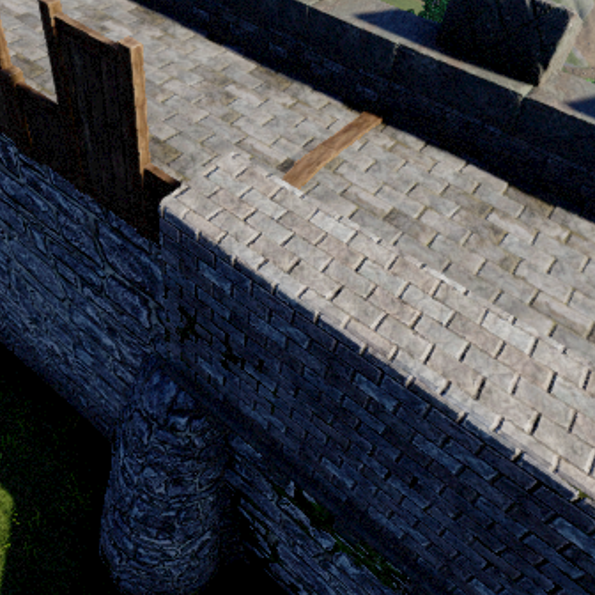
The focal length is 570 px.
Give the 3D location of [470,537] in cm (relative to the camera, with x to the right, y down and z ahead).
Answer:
(131, 179, 472)

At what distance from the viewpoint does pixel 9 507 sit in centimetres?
1127

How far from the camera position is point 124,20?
8.20 meters

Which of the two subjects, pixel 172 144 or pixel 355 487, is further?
pixel 172 144

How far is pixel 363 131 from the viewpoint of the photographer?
7.14 metres

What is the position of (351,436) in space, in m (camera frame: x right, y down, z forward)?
(0.43, 1.10, 4.92)

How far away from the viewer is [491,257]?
6.16m

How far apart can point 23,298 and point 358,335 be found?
8.44m

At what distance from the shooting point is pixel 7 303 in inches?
448

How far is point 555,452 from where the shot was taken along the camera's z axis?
147 inches

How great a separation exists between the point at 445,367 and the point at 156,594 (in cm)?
856

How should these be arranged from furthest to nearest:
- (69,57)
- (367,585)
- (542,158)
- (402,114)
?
1. (367,585)
2. (402,114)
3. (542,158)
4. (69,57)

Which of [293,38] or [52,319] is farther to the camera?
[52,319]

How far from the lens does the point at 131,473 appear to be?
8.68 meters

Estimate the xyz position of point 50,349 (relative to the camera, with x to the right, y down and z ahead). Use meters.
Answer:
(-4.96, 0.98, 11.37)

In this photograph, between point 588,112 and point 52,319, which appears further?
point 52,319

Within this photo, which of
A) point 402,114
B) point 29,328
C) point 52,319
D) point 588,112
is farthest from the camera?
point 29,328

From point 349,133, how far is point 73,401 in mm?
9015

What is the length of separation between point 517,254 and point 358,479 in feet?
9.55

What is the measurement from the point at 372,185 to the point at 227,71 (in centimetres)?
288

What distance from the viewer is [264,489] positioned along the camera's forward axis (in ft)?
27.7

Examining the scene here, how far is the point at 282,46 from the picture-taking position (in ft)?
25.3

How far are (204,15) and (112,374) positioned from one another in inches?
240
